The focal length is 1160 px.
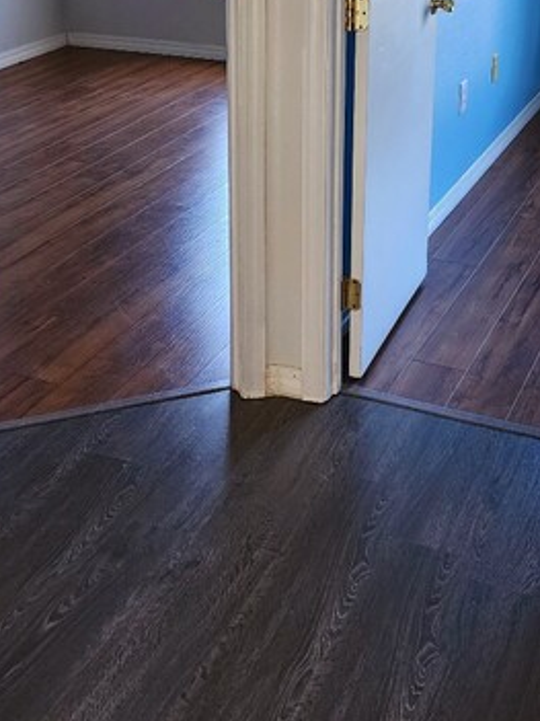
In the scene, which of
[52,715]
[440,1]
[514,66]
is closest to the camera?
[52,715]

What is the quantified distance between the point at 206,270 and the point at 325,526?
1481 mm

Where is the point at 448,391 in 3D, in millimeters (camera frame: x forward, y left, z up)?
(3208, -484, -76)

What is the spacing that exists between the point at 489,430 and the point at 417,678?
93 centimetres

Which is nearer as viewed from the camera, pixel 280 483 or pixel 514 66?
pixel 280 483

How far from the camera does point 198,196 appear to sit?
461cm

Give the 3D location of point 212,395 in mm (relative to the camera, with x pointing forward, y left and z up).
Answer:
(3182, 155, -87)

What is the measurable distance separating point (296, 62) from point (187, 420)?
3.16ft

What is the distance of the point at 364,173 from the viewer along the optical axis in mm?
2966

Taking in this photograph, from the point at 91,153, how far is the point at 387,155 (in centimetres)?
233

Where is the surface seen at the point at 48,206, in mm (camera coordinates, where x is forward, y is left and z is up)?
(4521, 872, 606)

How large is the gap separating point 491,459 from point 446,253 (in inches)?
52.7

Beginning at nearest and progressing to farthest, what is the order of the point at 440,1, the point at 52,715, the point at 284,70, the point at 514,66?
the point at 52,715, the point at 284,70, the point at 440,1, the point at 514,66

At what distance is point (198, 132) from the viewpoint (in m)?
5.40

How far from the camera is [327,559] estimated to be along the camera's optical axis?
2553 mm

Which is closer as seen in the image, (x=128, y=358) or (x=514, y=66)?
(x=128, y=358)

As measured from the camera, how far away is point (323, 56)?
8.94 ft

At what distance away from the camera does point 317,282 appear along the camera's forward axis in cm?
298

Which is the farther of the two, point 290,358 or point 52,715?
point 290,358

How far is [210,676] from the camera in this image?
2.25 metres

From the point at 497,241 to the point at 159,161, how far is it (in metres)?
1.60

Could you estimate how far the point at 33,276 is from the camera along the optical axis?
3.90 meters

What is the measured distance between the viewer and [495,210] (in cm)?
448
